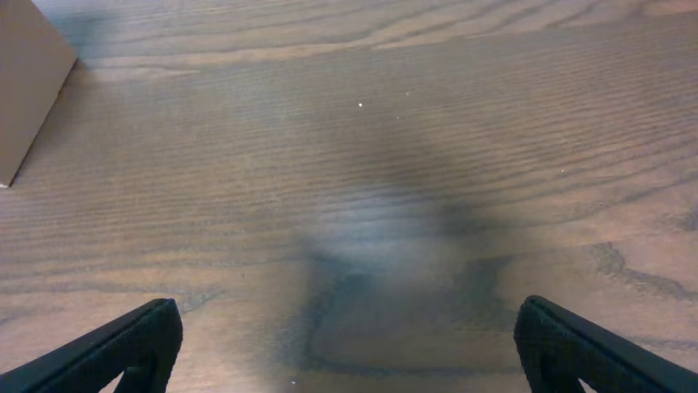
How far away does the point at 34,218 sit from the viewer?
8.72 inches

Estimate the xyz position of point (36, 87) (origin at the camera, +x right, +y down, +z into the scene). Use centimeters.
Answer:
(-22.5, -7.8, 25.5)

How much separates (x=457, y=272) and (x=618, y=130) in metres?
0.151

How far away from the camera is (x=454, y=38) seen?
11.15 inches

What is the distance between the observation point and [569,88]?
0.250 metres

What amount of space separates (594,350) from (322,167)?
0.589ft

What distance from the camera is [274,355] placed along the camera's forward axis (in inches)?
6.85

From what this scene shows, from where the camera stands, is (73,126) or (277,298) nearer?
(277,298)

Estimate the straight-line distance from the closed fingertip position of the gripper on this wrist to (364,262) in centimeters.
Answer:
10.1

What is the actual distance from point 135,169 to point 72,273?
0.239 ft

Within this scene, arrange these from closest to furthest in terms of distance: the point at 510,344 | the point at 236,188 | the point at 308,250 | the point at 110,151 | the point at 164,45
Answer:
1. the point at 510,344
2. the point at 308,250
3. the point at 236,188
4. the point at 110,151
5. the point at 164,45

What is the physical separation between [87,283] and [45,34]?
205 millimetres

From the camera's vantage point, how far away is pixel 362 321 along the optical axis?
0.589 ft

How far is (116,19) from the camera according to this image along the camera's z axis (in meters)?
0.326

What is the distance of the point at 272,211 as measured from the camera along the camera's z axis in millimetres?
215

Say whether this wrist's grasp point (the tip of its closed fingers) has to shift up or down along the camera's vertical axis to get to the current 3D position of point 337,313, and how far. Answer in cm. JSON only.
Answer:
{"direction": "down", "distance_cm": 2.6}

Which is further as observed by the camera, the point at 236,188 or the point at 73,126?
the point at 73,126

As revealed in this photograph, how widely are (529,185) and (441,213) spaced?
0.058 metres

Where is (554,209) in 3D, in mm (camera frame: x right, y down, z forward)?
(121, 8, 204)

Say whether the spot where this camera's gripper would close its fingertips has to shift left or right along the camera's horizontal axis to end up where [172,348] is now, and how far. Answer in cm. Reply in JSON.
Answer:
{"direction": "left", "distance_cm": 4.6}

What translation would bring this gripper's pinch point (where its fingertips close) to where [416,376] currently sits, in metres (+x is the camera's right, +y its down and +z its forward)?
(0.033, 0.051, 0.071)

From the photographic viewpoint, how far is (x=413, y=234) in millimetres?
202

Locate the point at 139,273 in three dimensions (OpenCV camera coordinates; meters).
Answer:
(-0.117, 0.045, 0.199)

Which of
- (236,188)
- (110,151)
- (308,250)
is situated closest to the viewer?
(308,250)

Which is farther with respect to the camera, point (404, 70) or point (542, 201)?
point (404, 70)

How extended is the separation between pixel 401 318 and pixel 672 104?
23.7 centimetres

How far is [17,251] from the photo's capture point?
0.691 ft
